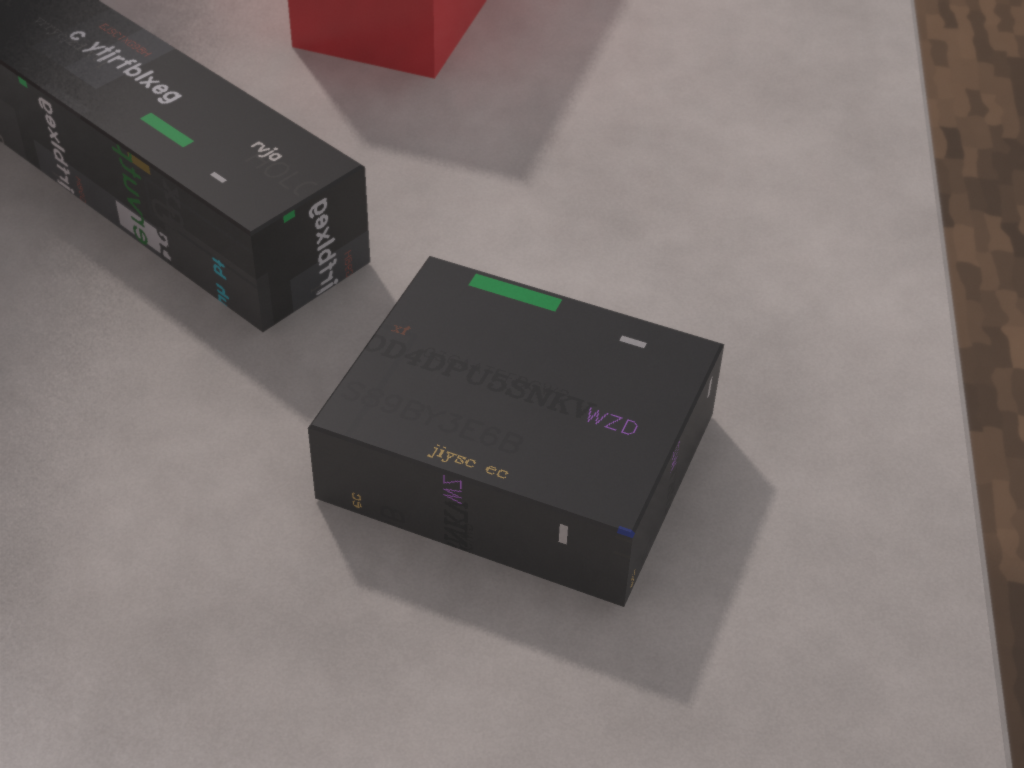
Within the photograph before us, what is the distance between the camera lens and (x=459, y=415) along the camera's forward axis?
1.259 ft

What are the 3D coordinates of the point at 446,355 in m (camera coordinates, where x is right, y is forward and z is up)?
(-0.017, 0.398, 0.007)

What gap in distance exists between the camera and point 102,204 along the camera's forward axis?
1.548ft

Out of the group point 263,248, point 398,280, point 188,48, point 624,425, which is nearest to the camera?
point 624,425

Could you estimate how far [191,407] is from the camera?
1.385 ft

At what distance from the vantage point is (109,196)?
465mm

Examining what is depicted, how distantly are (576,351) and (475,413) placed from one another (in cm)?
3.4

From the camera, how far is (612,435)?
380mm

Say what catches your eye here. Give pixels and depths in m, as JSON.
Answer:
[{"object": "box", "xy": [518, 427], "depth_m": 0.381}]

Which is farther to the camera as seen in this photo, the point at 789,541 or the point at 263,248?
the point at 263,248

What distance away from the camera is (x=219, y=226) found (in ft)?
1.398

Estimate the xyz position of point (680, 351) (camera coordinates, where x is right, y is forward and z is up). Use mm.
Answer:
(43, 401, 8)

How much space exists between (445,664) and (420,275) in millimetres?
109

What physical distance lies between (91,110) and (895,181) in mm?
250

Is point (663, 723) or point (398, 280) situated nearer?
point (663, 723)

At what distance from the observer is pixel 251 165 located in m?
0.437

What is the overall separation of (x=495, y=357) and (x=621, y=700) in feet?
0.306

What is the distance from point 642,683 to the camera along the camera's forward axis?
36.4 centimetres
